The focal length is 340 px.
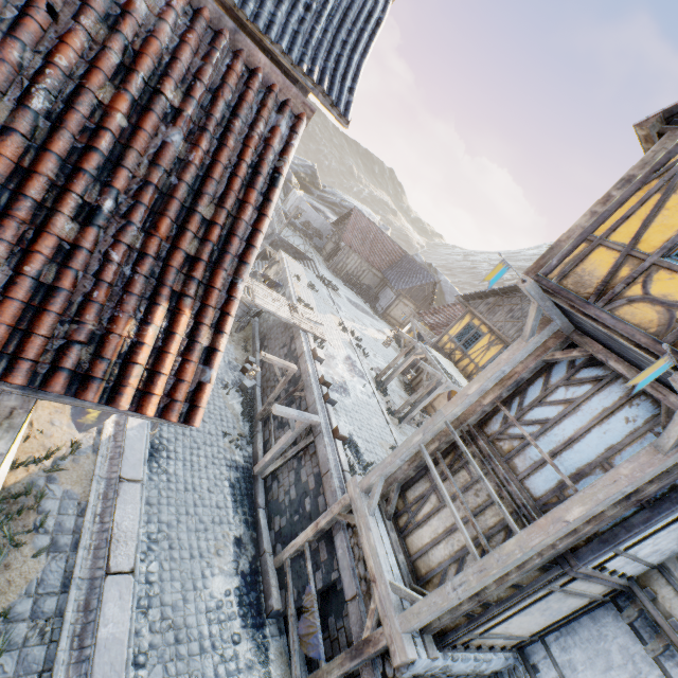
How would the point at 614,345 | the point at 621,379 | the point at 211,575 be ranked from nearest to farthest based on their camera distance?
the point at 614,345 < the point at 621,379 < the point at 211,575

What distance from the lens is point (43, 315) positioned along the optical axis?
253cm

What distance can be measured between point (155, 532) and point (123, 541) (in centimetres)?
416

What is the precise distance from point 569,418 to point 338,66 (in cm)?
833

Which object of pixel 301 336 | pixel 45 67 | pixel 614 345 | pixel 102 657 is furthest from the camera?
pixel 301 336

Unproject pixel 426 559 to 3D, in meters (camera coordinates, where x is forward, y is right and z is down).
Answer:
(7.22, 1.86, 4.71)

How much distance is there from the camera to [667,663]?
19.9ft

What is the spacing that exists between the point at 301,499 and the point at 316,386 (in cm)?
417

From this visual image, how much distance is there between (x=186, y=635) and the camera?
7051 millimetres

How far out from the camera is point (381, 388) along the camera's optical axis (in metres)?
17.8

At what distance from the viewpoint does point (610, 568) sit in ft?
19.2

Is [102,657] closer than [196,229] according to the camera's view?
No

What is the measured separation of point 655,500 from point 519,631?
164 inches

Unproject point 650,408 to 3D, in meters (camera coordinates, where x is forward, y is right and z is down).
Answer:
(5.56, 5.12, 1.14)

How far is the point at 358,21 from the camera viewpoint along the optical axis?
7.29 metres

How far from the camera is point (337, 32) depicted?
273 inches

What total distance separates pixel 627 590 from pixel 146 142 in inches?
423

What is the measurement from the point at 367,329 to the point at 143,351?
2252cm

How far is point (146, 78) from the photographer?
2.99 m

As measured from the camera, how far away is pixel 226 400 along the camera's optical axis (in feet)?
46.5

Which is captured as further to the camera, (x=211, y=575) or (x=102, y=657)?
(x=211, y=575)

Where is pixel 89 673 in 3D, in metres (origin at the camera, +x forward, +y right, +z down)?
(3.92, -2.88, 3.86)

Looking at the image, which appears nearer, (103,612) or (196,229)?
(196,229)
